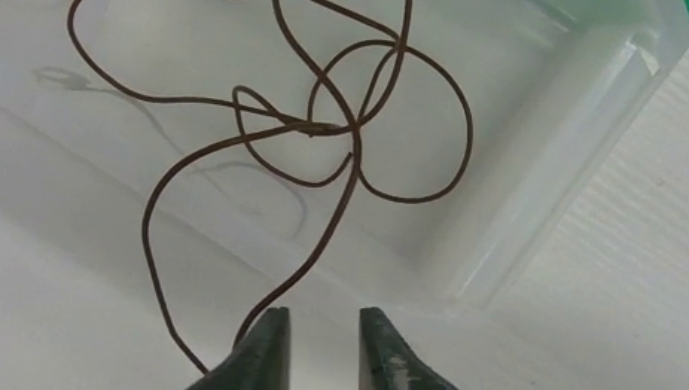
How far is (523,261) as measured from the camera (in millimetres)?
230

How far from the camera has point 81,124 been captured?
240 millimetres

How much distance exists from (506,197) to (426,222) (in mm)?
36

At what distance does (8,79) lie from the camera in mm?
239

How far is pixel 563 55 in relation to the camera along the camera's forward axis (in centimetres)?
22.7

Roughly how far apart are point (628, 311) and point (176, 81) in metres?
0.187

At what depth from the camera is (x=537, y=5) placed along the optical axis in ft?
0.739

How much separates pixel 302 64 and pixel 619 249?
133 millimetres

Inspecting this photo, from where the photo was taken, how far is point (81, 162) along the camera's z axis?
24.2cm

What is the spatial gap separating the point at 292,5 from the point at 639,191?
140 millimetres

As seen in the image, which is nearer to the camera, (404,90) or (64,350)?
(404,90)

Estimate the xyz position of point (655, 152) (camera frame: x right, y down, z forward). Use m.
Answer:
(0.110, -0.015, 0.230)

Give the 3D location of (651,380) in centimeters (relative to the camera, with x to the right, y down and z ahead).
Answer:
(11.7, 7.1, 24.1)

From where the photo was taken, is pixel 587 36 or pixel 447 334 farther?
pixel 447 334

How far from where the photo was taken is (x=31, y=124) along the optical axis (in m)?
0.241

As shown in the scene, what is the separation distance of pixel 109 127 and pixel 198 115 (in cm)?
3.4

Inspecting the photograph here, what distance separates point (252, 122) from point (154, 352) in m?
0.099

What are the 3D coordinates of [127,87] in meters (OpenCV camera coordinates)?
(-0.080, -0.039, 0.236)

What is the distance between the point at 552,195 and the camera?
0.690 feet

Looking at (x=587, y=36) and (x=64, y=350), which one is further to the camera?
(x=64, y=350)

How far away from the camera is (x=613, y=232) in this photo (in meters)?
0.235
